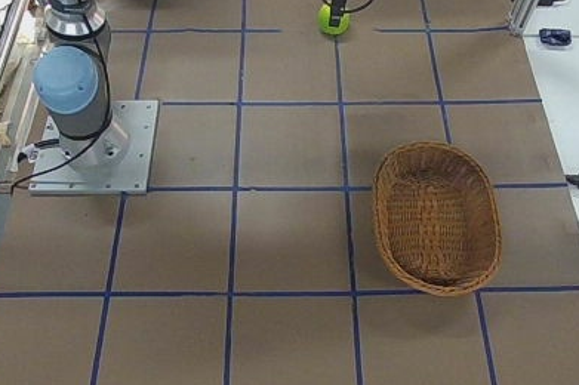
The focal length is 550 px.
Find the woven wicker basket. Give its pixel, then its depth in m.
(437, 213), 1.129 m
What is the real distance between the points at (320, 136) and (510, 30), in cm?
59.1
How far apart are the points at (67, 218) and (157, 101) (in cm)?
35.2
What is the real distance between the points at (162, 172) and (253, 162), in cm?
20.5
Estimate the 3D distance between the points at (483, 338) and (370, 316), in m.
0.210
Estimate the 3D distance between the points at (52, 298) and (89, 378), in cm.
18.1
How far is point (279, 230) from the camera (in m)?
1.135
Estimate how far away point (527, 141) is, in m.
1.239
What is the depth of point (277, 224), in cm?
114.1
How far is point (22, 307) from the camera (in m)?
1.054
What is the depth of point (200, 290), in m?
1.069
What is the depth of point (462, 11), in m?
1.454
